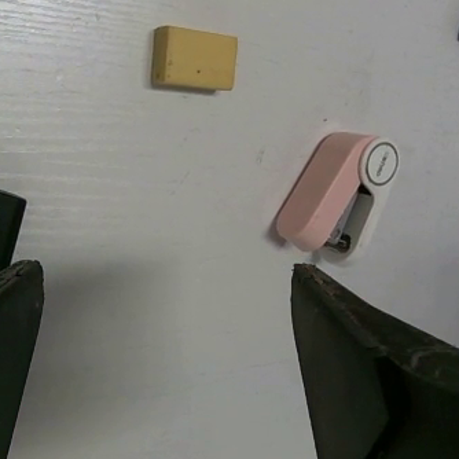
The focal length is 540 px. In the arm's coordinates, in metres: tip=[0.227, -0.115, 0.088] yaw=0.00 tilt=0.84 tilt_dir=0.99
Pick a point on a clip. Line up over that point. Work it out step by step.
Clip: at (338, 193)
Going straight down, the gripper lands at: (70, 221)
Error right in the picture: about 0.120 m
Error up in the picture: about 0.004 m
Picture right, in the arm's axes = (cos(yaw), sin(yaw)) = (cos(0.00), sin(0.00)) = (1.000, 0.000)
Picture up, in the arm's axes = (-sin(yaw), cos(yaw)) = (0.000, 1.000)
Move = error right * picture right + error up * picture up = 0.120 * (1.000, 0.000) + 0.004 * (0.000, 1.000) = (0.120, 0.004) m
Goal = tip + move = (0.227, -0.115) + (0.120, 0.004) = (0.347, -0.111) m
Length of the move = sqrt(0.120^2 + 0.004^2) = 0.120 m
Lined up already (within 0.02 m)? 0.120 >= 0.02, so no
